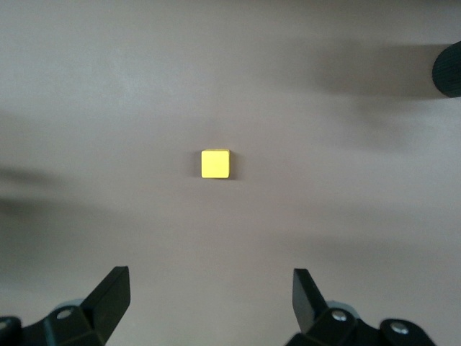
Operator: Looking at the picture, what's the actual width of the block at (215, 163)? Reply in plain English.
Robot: The physical width of the block at (215, 163) comes out to 2.2 in.
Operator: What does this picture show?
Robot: A small yellow block sits on a plain grey surface, with two black gripper fingers reaching in from the bottom of the view.
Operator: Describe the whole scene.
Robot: A plain grey surface fills the view, with a yellow block near the middle and soft shadows on either side of it. Two black gripper fingers with visible screws come in from the bottom left and bottom right. A dark, rounded object is partly visible at the right edge near the top, with a long shadow stretching to its left.
